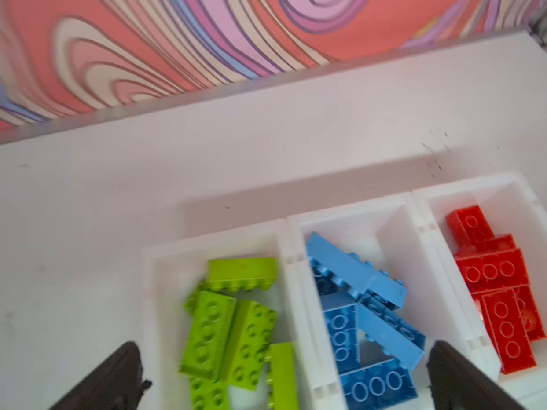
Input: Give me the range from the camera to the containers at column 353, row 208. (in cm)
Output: Roughly 26.8 centimeters.
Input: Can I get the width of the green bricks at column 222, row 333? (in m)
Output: Approximately 0.035 meters.
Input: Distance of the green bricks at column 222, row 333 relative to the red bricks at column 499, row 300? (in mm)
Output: approx 257 millimeters
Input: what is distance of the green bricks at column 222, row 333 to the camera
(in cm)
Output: The depth is 26.5 centimeters.
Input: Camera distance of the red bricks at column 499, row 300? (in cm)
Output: Its depth is about 27.5 centimeters.
